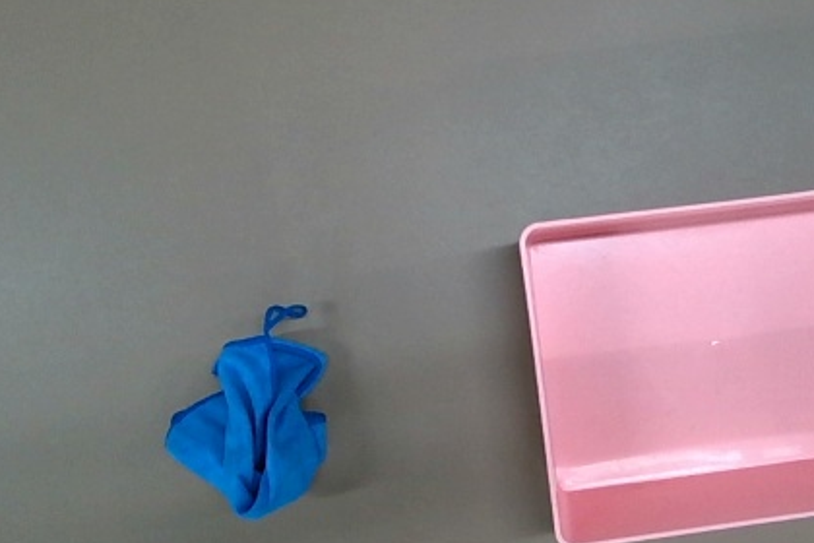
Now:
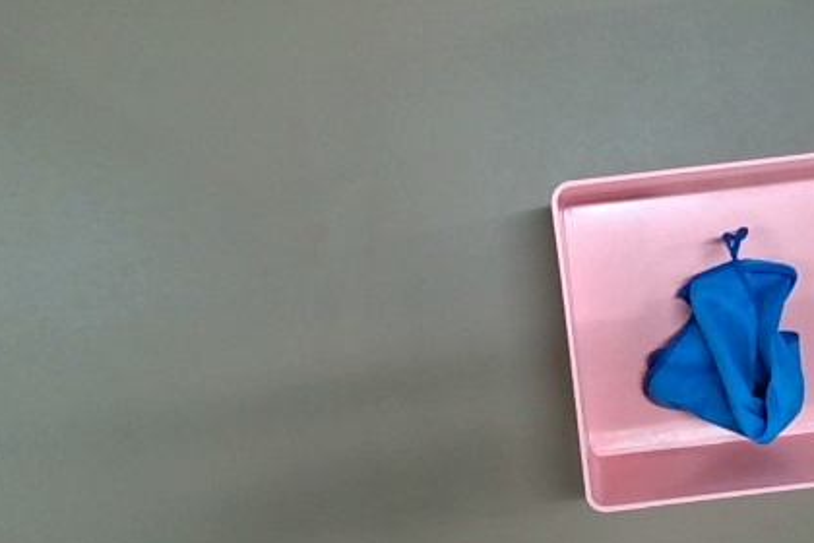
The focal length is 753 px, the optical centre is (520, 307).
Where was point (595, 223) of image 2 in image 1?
[562, 261]
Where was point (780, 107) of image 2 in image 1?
[739, 148]
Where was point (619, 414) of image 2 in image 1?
[586, 448]
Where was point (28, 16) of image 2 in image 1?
out of view
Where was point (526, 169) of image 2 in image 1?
[492, 207]
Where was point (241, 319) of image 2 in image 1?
[203, 357]
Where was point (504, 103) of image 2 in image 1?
[471, 142]
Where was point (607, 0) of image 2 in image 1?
[572, 42]
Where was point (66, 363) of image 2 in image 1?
[19, 404]
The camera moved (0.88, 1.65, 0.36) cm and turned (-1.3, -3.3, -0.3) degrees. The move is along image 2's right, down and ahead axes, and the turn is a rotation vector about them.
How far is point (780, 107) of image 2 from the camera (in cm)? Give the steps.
Match in image 1: (739, 148)
Lens distortion: small
With the camera's turn undone = (739, 148) rotated by (1.3, 3.3, 0.3) degrees = (789, 128)
Disparity in y = 128 − 107 = 21 px
Pixels from centre = 128 − 307 = -179 px
Depth = (focal length × move down − pixels from centre × move ahead) / disparity = (753 × 1.65 − (-179) × 0.36) / 21 = (1242.45 − (-64.44)) / 21 = 1306.89 / 21 = 62.2 cm
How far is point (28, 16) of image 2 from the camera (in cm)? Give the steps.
Match in image 1: out of view, so can't triangulate
Depth ≈ 61.7 cm
